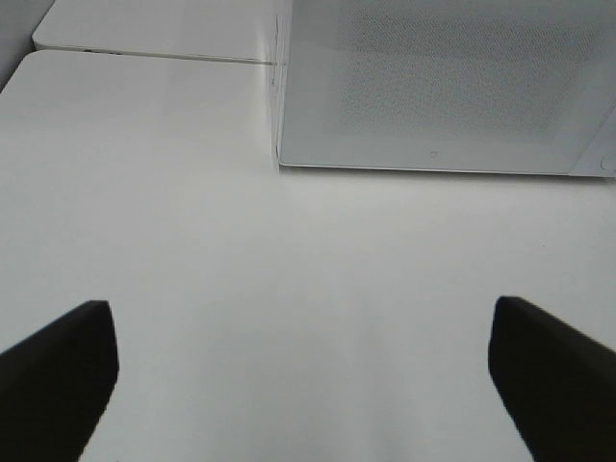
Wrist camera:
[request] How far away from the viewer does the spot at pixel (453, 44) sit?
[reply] From where the picture was taken, the spot at pixel (453, 44) is about 42.7 centimetres away.
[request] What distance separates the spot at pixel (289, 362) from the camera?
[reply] The camera is separated from the spot at pixel (289, 362) by 38.0 centimetres.
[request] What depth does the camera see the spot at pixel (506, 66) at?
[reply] From where the picture was taken, the spot at pixel (506, 66) is about 44.8 centimetres away.
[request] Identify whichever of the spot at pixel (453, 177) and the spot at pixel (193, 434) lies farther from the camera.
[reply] Of the spot at pixel (453, 177) and the spot at pixel (193, 434), the more distant from the viewpoint is the spot at pixel (453, 177).
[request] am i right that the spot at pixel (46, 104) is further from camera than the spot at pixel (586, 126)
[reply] Yep
